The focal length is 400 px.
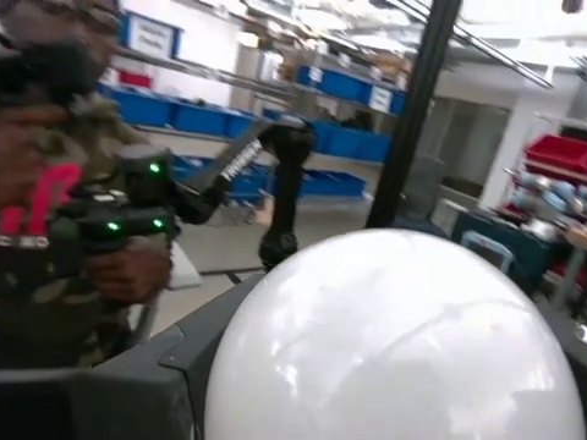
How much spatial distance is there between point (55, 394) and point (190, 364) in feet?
0.089

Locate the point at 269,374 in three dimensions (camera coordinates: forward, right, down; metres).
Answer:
(0.062, -0.004, 0.024)

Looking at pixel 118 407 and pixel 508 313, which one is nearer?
pixel 118 407

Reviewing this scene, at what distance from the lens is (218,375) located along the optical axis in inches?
2.70

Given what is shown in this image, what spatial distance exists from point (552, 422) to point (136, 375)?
60 millimetres

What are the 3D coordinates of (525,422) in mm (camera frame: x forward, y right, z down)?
(53, 33, 29)

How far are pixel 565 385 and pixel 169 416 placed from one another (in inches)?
2.41

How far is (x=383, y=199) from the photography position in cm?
60.6

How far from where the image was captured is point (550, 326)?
0.067 metres

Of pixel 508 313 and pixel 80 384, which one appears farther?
pixel 508 313

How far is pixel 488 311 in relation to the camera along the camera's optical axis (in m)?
0.065

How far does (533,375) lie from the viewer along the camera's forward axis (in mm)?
57

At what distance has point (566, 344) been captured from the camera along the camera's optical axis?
2.49 inches

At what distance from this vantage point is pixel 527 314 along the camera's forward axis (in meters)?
0.066

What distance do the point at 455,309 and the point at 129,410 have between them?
50 mm

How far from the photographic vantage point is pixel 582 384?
0.193 feet
